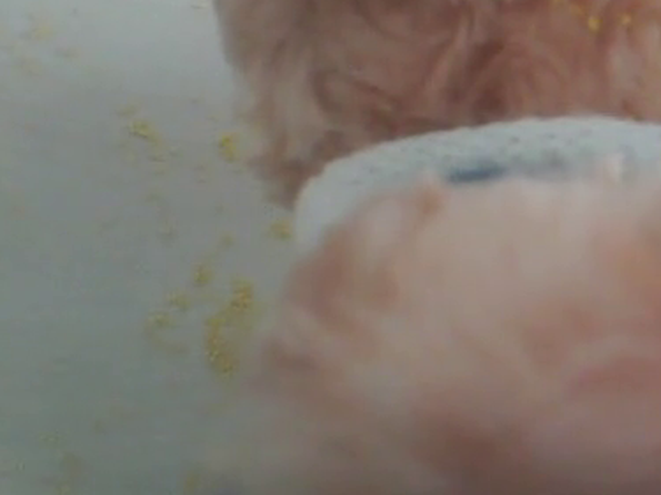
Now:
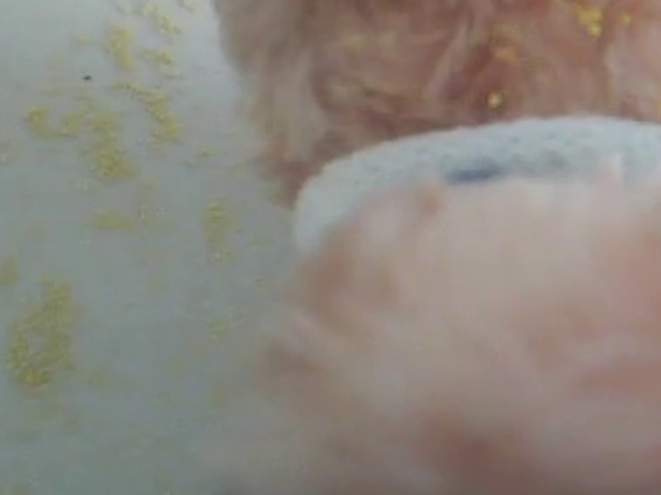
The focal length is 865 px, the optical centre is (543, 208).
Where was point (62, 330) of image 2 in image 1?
[246, 324]
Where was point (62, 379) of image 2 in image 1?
[246, 366]
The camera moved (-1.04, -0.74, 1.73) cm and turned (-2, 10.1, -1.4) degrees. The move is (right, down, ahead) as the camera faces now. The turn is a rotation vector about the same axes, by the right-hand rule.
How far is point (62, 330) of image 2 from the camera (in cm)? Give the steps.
Same point in image 1: (246, 324)
Lens distortion: small
Without the rotation = (246, 324) rotated by (2, -10.1, 1.4) degrees = (62, 292)
Parallax in y = 292 - 330 = -38 px
Pixels from centre = 292 - 208 = 84 px
Depth = (focal length · move down - pixels from centre · move ahead) / parallax = (865 · (-0.74) - 84 · 1.73) / (-38) = (-640.1 - 145.32) / (-38) = -785.42 / (-38) = 20.7 cm
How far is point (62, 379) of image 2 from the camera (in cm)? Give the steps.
Same point in image 1: (246, 366)
Lens distortion: small
Without the rotation = (246, 366) rotated by (2, -10.1, 1.4) degrees = (61, 337)
Parallax in y = 337 - 379 = -42 px
Pixels from centre = 337 - 208 = 129 px
Depth = (focal length · move down - pixels from centre · move ahead) / parallax = (865 · (-0.74) - 129 · 1.73) / (-42) = (-640.1 - 223.17) / (-42) = -863.27 / (-42) = 20.6 cm
